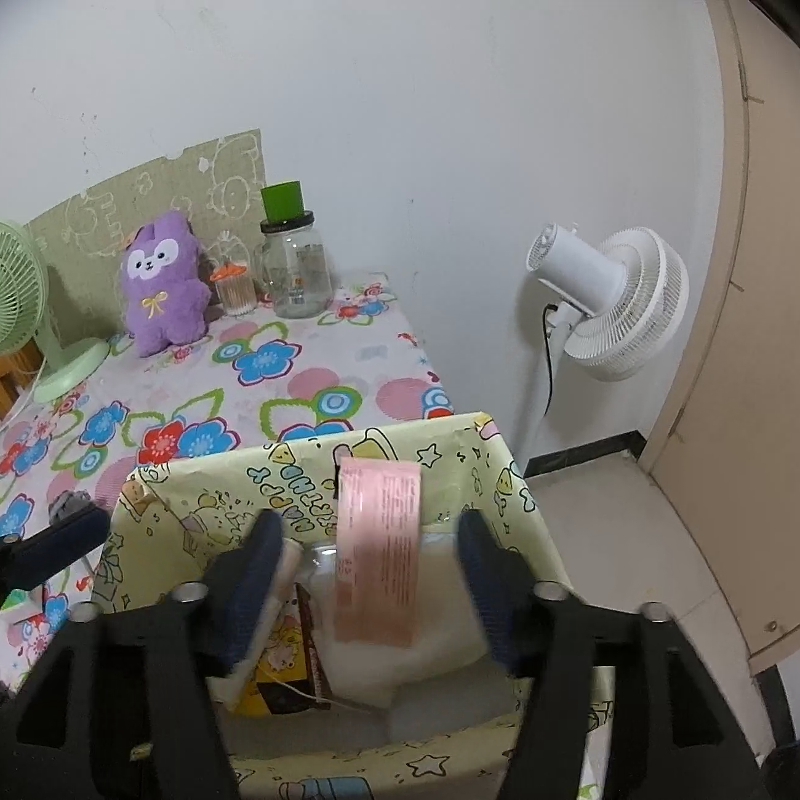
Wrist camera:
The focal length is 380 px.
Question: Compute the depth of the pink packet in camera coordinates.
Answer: approximately 18.1 cm

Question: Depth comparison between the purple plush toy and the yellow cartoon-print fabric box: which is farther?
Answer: the purple plush toy

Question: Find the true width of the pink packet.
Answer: approximately 3.8 cm

